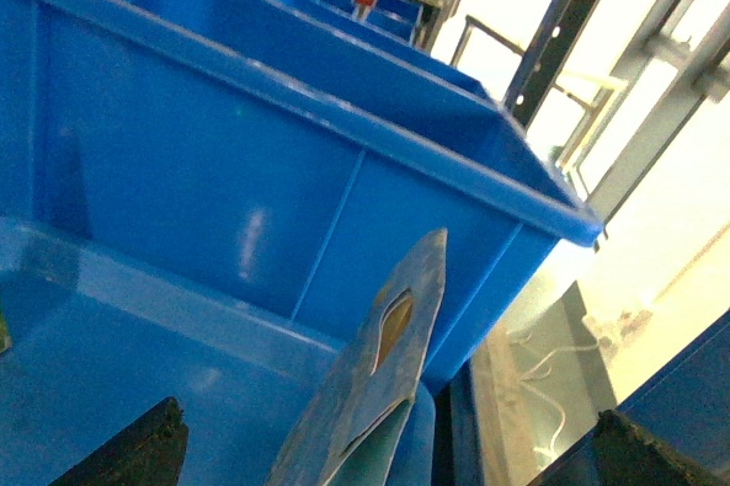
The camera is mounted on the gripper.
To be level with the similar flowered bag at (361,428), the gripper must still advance 1.8 cm.
